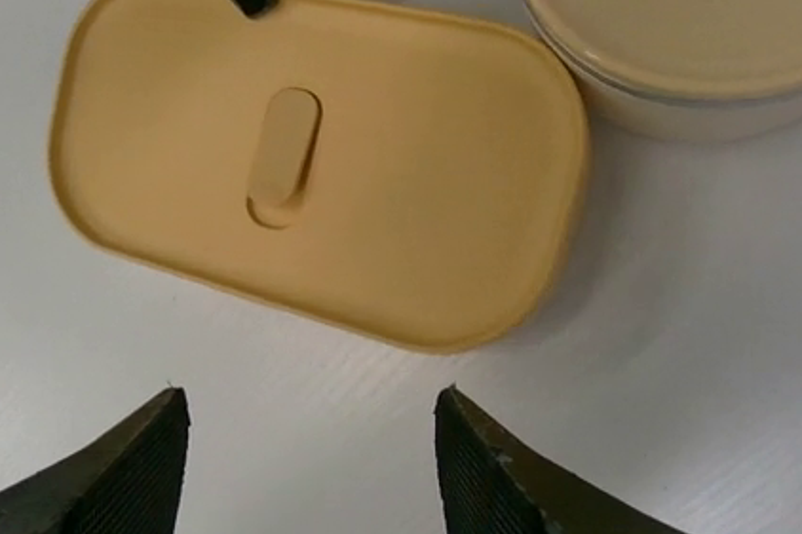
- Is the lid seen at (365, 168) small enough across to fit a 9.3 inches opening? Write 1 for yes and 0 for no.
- 1
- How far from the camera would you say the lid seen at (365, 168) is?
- 9.5 inches
